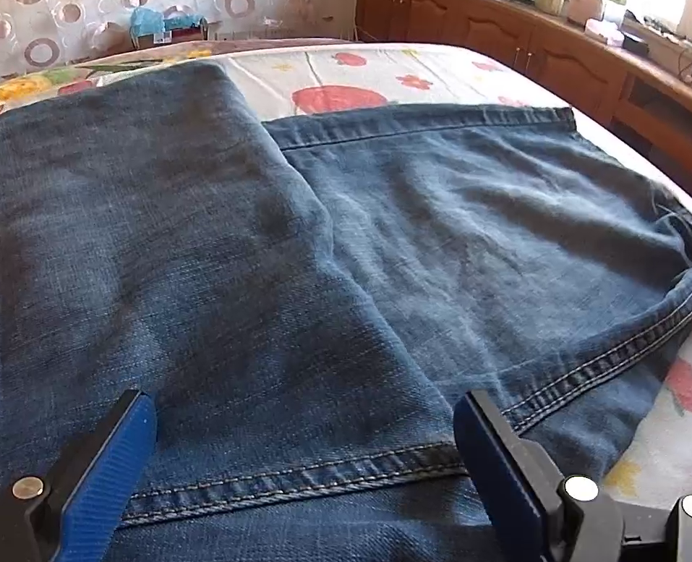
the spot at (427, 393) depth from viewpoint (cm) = 12
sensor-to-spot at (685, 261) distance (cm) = 22
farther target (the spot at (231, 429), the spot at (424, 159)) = spot at (424, 159)
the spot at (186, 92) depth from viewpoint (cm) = 18
